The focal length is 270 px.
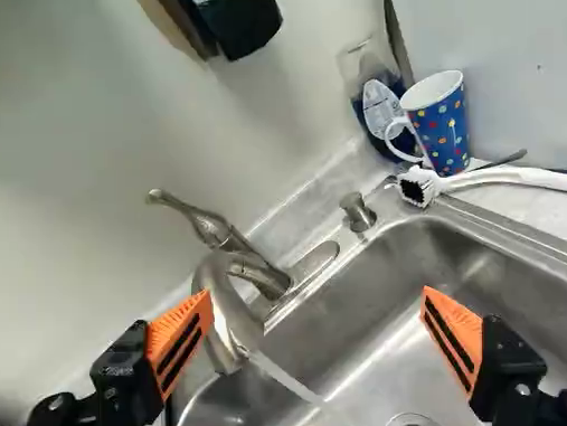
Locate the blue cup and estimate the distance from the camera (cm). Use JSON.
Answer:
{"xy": [438, 124], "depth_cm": 37.3}

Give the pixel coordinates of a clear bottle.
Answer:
(376, 84)

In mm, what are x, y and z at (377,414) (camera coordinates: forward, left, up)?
(427, -165, -355)

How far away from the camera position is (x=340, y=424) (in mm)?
447

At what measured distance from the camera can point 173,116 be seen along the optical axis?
0.425m

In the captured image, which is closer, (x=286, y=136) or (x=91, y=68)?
(x=91, y=68)

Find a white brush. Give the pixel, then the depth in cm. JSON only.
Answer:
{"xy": [550, 182], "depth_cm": 30.4}

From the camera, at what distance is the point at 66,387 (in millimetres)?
500

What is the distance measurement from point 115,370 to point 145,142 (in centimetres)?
38.1

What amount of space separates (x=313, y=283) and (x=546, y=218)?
0.333 meters

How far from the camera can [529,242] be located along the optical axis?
285 millimetres

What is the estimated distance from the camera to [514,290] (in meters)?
0.322

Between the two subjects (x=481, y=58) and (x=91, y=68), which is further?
(x=91, y=68)

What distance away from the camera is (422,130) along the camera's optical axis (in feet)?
1.290

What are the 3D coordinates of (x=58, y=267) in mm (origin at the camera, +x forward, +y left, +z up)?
(446, 346, -87)

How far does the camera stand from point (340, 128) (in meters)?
0.516

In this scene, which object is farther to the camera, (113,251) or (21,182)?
(113,251)

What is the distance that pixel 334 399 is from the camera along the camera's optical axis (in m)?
0.477

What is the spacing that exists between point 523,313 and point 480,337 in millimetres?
350

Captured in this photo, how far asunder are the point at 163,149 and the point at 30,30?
0.183 m

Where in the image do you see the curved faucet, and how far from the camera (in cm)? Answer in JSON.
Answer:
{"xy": [227, 301], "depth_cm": 22.7}
